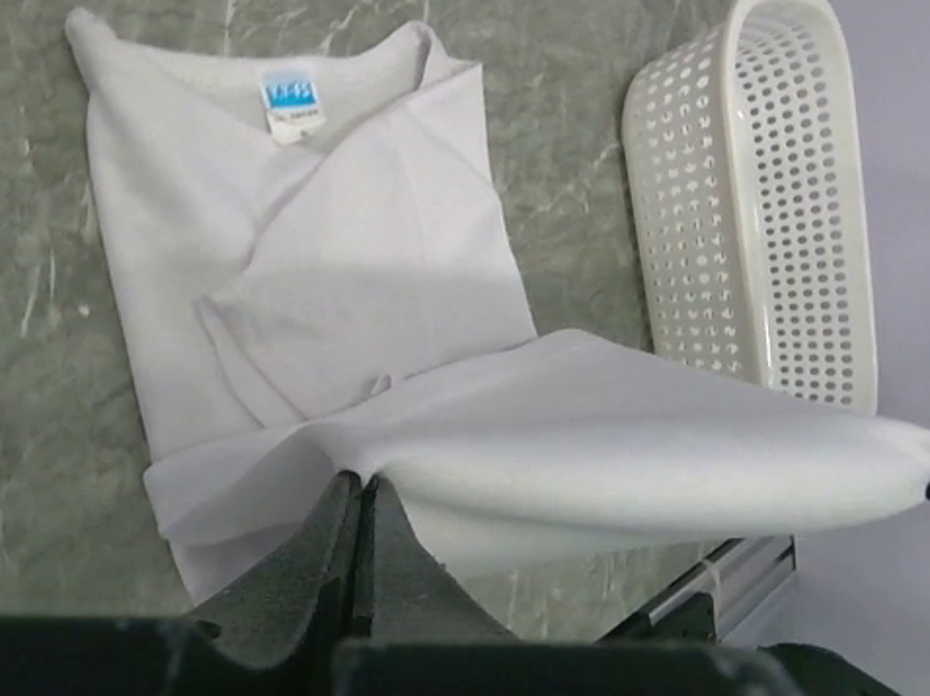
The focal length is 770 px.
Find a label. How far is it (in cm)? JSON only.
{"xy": [289, 94], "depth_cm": 32.7}
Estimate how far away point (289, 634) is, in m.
0.074
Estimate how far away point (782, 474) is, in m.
0.200
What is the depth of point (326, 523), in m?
0.114
